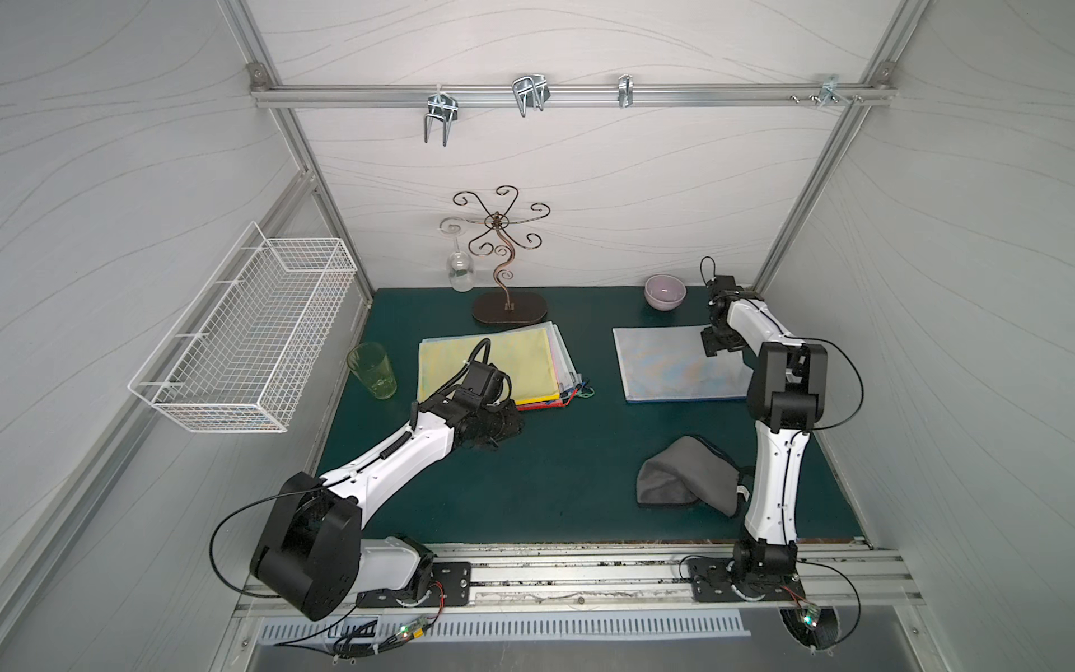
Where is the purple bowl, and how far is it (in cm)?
(663, 292), 120.3 cm
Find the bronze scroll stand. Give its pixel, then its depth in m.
(492, 309), 1.173 m
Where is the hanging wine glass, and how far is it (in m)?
(460, 264), 0.970 m
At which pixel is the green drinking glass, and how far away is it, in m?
(369, 363), 0.961 m
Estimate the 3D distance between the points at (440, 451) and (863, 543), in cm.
86.3
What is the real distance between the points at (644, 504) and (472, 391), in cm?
44.3
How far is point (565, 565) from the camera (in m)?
0.783
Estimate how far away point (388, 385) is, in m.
0.984
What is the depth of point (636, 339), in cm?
112.7
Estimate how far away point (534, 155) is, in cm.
95.0
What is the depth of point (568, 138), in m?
0.920
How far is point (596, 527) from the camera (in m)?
0.824
